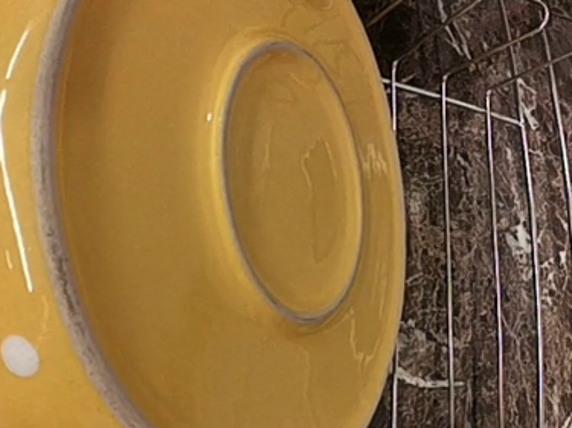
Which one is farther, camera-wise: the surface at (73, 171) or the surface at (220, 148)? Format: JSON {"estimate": "surface at (220, 148)"}
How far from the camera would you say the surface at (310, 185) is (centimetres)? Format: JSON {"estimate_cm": 14.9}
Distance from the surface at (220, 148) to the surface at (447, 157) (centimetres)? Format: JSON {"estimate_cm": 19.8}
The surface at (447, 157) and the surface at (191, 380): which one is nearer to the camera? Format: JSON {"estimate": "surface at (191, 380)"}
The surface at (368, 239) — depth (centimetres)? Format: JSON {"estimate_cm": 18.2}
